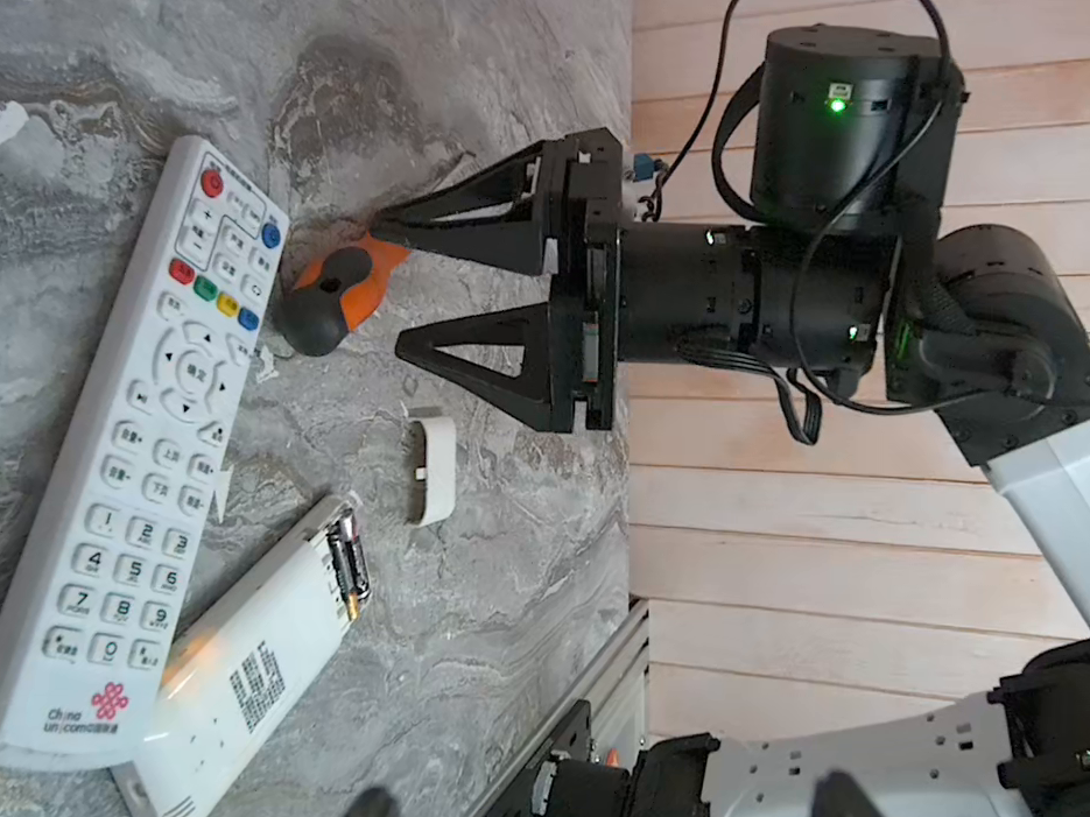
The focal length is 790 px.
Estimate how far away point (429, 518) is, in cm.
41.6
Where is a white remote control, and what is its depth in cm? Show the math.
Location: (79, 640)
Endpoints: (65, 439), (211, 492)
Size in the image = √((211 − 65)² + (492 − 439)²) = 155 px
True size ≈ 4.5 cm
Distance = focal length × true size ÷ size in the image = 790 × 4.5 ÷ 155 = 22.9 cm
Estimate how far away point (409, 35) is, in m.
0.409
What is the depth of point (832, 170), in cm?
27.4
